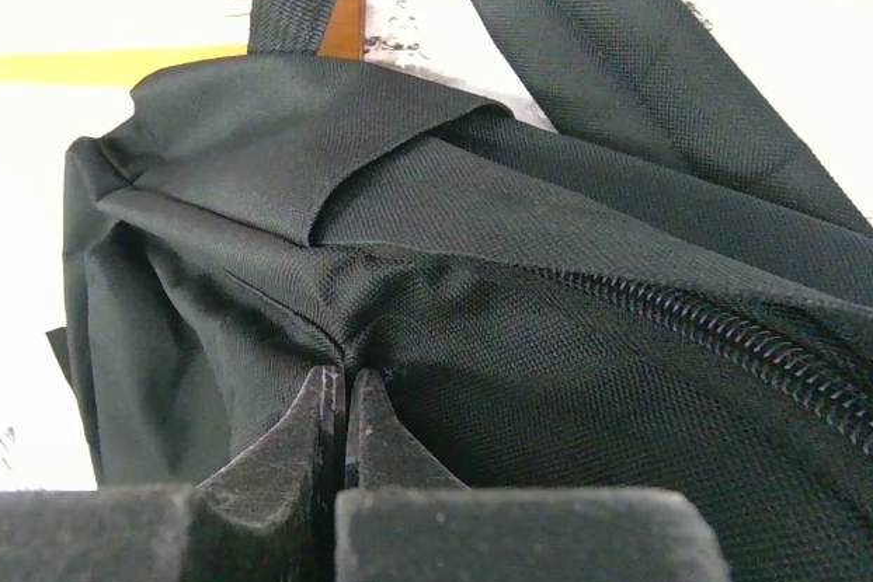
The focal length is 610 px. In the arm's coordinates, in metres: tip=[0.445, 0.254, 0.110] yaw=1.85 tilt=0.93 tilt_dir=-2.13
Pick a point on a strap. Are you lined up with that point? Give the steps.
Strap: pixel (281, 24)
Where the gripper would land if lowered straight down: (531, 310)
Offset right in the picture: about -0.054 m
Offset up in the picture: about 0.091 m
Picture right, in the arm's axes = (cos(yaw), sin(yaw)) = (cos(1.85), sin(1.85)) = (-0.276, 0.961)
Picture up, in the arm's axes = (-sin(yaw), cos(yaw)) = (-0.961, -0.276)
Move = offset right * picture right + offset up * picture up = -0.054 * (-0.276, 0.961) + 0.091 * (-0.961, -0.276) = (-0.073, -0.077) m
New position = tip + move = (0.445, 0.254) + (-0.073, -0.077) = (0.372, 0.177) m
Distance to move = sqrt((-0.073)^2 + (-0.077)^2) = 0.106 m
Lined up (within 0.02 m)? 0.106 >= 0.02, so no
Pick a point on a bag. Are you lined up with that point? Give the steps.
Bag: pixel (632, 312)
Where the gripper would land if lowered straight down: (531, 310)
Offset right in the picture: about 0.056 m
Offset up in the picture: about 0.020 m
Picture right, in the arm's axes = (cos(yaw), sin(yaw)) = (cos(1.85), sin(1.85)) = (-0.276, 0.961)
Picture up, in the arm's axes = (-sin(yaw), cos(yaw)) = (-0.961, -0.276)
Move = offset right * picture right + offset up * picture up = 0.056 * (-0.276, 0.961) + 0.020 * (-0.961, -0.276) = (-0.035, 0.048) m
New position = tip + move = (0.445, 0.254) + (-0.035, 0.048) = (0.410, 0.302) m
Distance to move = sqrt((-0.035)^2 + 0.048^2) = 0.059 m
Lined up (within 0.02 m)? 0.059 >= 0.02, so no
